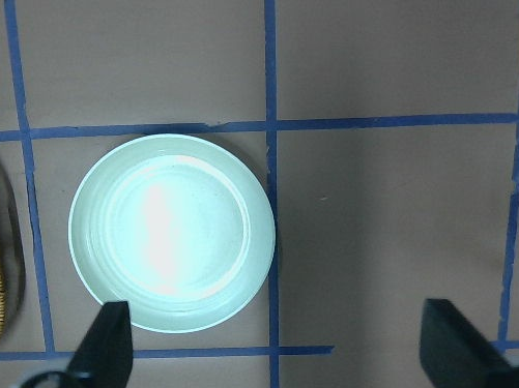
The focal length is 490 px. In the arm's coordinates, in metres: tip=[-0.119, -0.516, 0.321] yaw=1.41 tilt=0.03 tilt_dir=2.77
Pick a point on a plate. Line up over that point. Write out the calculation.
Plate: at (173, 229)
Going straight down, the gripper lands at: (257, 182)
Error right in the picture ≈ -0.084 m
Error up in the picture ≈ -0.048 m
Picture right, in the arm's axes = (cos(yaw), sin(yaw)) = (cos(1.41), sin(1.41)) = (0.160, 0.987)
Picture up, in the arm's axes = (-sin(yaw), cos(yaw)) = (-0.987, 0.160)
Move = error right × picture right + error up × picture up = -0.084 × (0.160, 0.987) + (-0.048) × (-0.987, 0.160) = (0.034, -0.091) m
Target = tip + move = (-0.119, -0.516) + (0.034, -0.091) = (-0.085, -0.607) m
Distance to move = √(0.034² + (-0.091)²) = 0.097 m
Lined up to begin with (within 0.02 m)? 0.097 ≥ 0.02, so no
